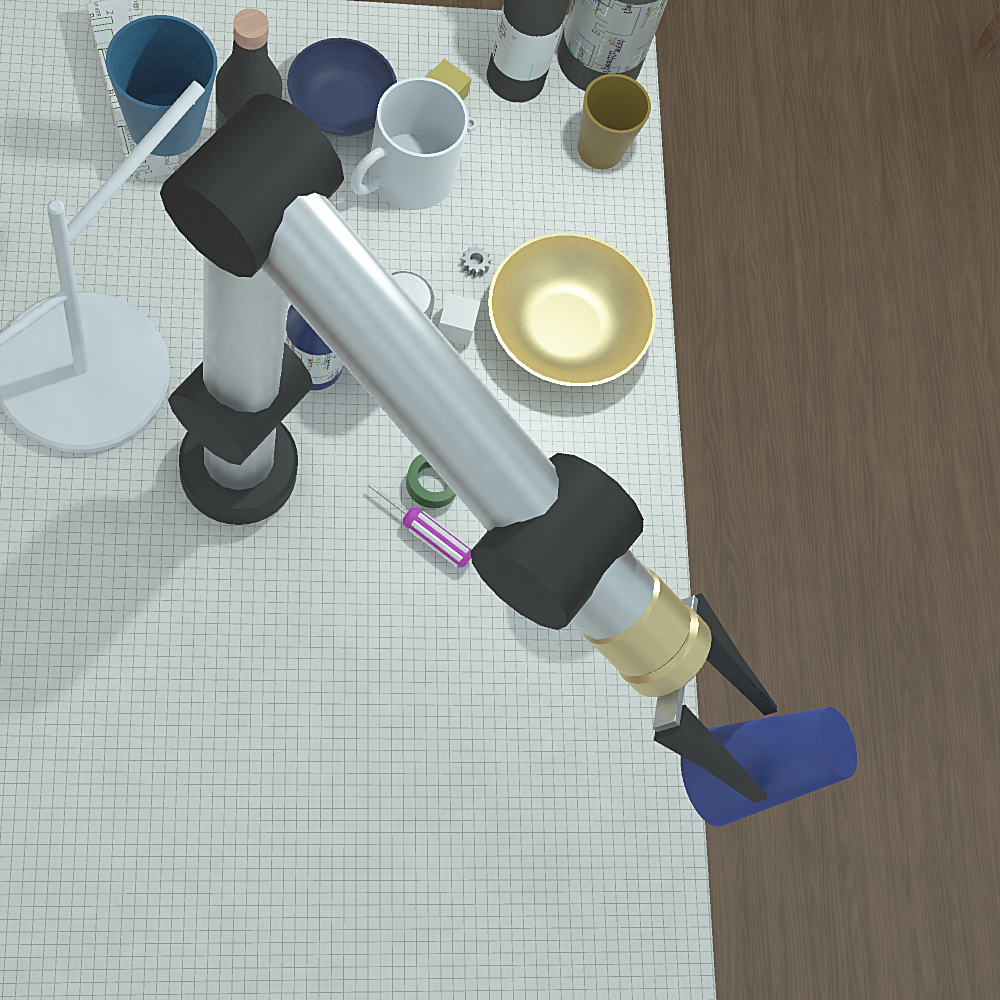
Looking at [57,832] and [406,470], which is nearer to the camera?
[57,832]

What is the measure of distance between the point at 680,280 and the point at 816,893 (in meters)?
0.844

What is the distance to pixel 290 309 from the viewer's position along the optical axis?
1623 mm

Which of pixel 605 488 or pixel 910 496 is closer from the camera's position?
pixel 605 488

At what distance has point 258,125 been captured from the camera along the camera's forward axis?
3.779 feet

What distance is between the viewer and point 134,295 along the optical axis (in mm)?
1710

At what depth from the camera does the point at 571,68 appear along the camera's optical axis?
72.58 inches

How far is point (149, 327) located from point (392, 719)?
42.8cm

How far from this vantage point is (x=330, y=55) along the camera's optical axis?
5.937ft

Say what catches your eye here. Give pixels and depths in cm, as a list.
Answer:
- mug [416,129]: 180.1 cm
- bowl [572,309]: 176.8 cm

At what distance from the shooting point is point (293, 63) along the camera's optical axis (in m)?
1.782

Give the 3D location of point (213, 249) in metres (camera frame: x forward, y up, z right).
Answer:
(1.182, 0.162, -0.186)

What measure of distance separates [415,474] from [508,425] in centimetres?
48.3

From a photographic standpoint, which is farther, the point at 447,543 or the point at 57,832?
the point at 447,543

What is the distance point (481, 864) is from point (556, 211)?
648 millimetres

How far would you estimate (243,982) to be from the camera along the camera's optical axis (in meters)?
1.511

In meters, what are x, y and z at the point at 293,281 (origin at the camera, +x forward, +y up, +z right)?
(1.165, 0.140, -0.132)

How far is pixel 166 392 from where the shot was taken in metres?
1.672
